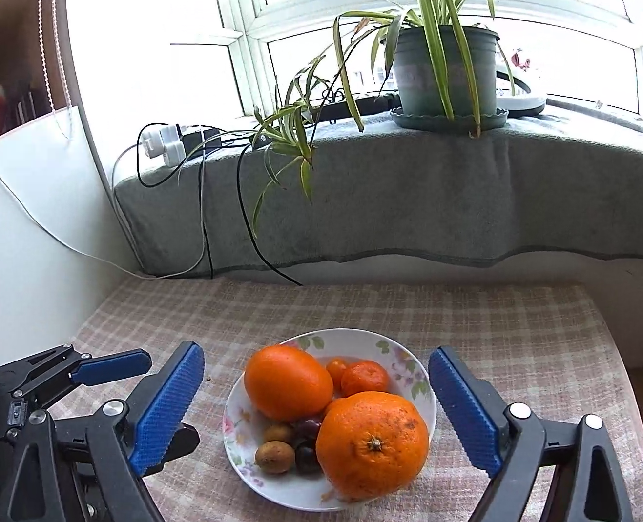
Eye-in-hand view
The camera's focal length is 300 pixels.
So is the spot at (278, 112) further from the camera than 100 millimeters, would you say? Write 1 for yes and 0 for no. 1
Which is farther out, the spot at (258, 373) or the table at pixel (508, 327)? table at pixel (508, 327)
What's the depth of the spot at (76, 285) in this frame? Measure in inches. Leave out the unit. 17.0
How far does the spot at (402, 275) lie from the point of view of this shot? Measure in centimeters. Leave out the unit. 39.0
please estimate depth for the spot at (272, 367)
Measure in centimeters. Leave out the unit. 22.5
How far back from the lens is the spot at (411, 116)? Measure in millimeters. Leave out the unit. 290
